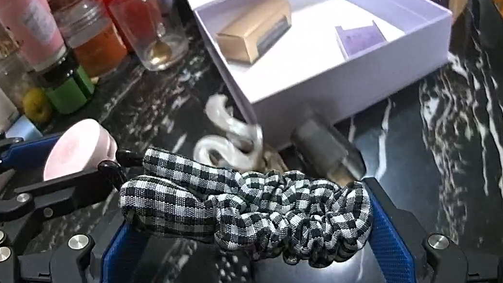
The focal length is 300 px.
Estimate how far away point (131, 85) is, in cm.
38.7
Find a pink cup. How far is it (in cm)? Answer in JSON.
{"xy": [19, 6], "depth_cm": 26.9}
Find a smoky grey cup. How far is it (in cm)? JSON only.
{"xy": [326, 143], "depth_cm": 18.5}
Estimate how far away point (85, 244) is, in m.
0.067
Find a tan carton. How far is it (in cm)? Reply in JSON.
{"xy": [256, 30], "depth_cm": 33.4}
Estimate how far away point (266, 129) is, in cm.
22.7
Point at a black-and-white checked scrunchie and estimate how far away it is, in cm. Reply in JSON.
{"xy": [251, 216], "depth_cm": 9.4}
